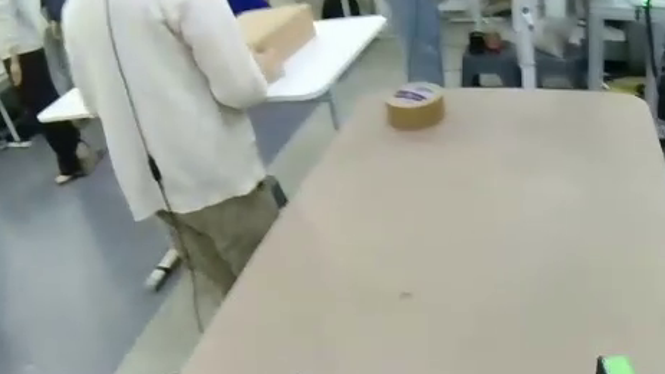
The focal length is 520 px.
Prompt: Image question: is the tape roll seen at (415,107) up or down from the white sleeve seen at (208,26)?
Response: down

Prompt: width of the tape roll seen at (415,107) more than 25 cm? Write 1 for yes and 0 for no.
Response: 0

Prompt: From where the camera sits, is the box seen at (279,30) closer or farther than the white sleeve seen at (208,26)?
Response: farther

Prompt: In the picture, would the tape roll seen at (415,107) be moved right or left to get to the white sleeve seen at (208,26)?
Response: left

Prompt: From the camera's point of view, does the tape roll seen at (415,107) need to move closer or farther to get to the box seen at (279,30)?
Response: farther

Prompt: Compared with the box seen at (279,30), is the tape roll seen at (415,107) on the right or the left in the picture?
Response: right

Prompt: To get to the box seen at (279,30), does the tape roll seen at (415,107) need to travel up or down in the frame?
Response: up

